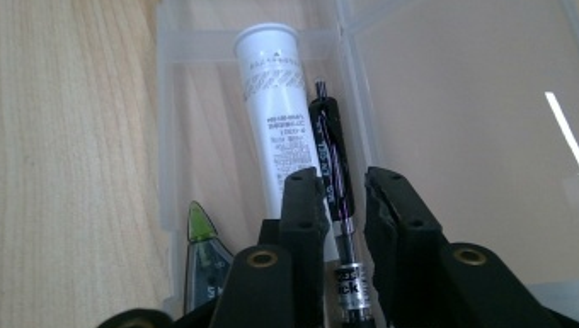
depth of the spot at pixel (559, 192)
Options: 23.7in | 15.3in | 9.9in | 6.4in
6.4in
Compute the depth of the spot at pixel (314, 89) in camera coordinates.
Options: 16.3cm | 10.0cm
16.3cm
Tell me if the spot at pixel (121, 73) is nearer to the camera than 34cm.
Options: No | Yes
Yes
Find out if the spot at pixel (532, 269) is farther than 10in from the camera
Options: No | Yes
No
